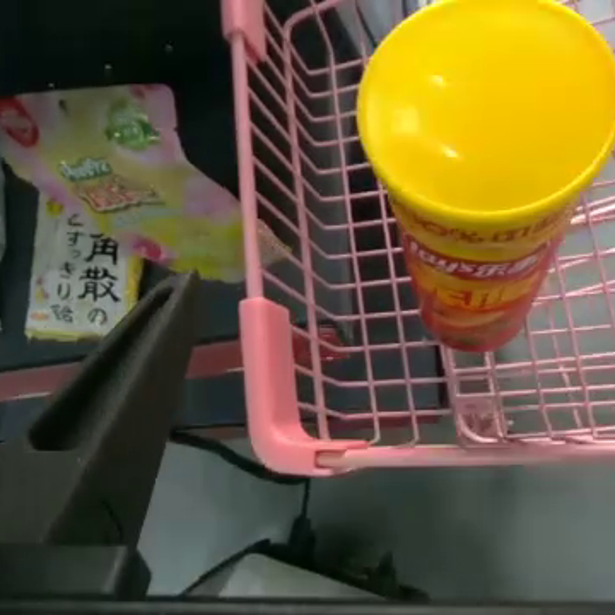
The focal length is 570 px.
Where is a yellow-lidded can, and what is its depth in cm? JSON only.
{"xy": [489, 87], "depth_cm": 15.6}
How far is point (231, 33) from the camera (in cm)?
30.7
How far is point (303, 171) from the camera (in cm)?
38.6
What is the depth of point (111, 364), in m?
0.096
